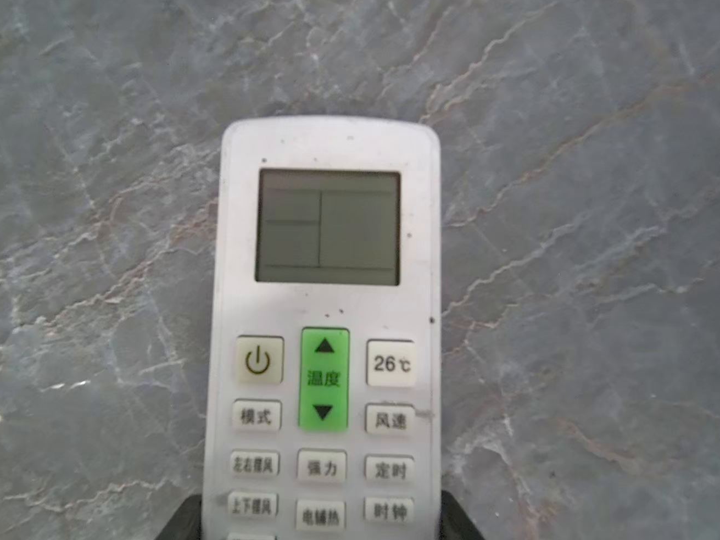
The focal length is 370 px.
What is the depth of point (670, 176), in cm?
10.5
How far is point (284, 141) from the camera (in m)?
0.09
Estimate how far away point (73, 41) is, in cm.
11.4
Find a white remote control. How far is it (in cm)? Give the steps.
Location: (323, 456)
Edges: (208, 385), (440, 385)
Size in pixels = 440 - 208 = 232 px
Actual size ~ 5.4 cm
Distance = focal length * actual size / size in pixels = 370 * 5.4 / 232 = 8.6 cm
